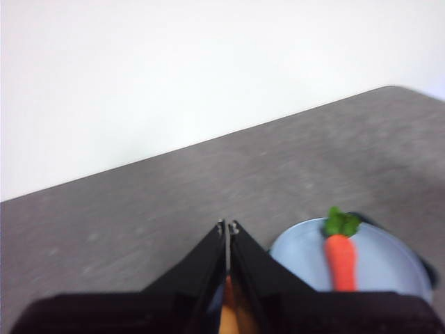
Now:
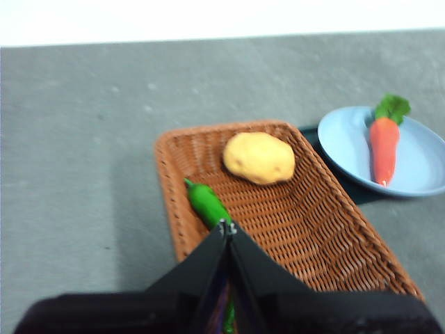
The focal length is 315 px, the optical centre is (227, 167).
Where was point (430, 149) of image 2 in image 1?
[392, 256]
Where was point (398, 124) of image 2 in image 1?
[353, 234]
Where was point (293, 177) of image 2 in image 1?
out of view
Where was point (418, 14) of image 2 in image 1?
[356, 83]
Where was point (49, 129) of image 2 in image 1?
out of view
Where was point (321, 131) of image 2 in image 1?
hidden
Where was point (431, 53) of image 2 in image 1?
[377, 122]
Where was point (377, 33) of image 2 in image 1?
[320, 109]
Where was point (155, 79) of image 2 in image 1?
[97, 225]
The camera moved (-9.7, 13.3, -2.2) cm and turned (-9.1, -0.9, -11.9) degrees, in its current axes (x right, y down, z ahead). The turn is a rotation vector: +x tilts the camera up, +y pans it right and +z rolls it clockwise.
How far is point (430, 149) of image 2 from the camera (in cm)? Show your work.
Same point in image 1: (392, 256)
Lens distortion: small
Without the rotation = (392, 256) rotated by (9.1, 0.9, 11.9) degrees = (375, 236)
Shift in y = 236 − 149 = 87 px
Pixels from centre = 236 − 167 = 69 px
Depth = (focal length × move down − pixels from centre × move ahead) / shift = (315 × 13.3 − 69 × (-2.2)) / 87 = (4189.5 − (-151.8)) / 87 = 4341.3 / 87 = 49.9 cm
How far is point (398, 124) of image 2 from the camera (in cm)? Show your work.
Same point in image 1: (353, 234)
Lens distortion: small
Without the rotation = (353, 234) rotated by (9.1, 0.9, 11.9) degrees = (344, 208)
Shift in y = 208 − 124 = 84 px
Pixels from centre = 208 − 167 = 41 px
Depth = (focal length × move down − pixels from centre × move ahead) / shift = (315 × 13.3 − 41 × (-2.2)) / 84 = (4189.5 − (-90.2)) / 84 = 4279.7 / 84 = 50.9 cm
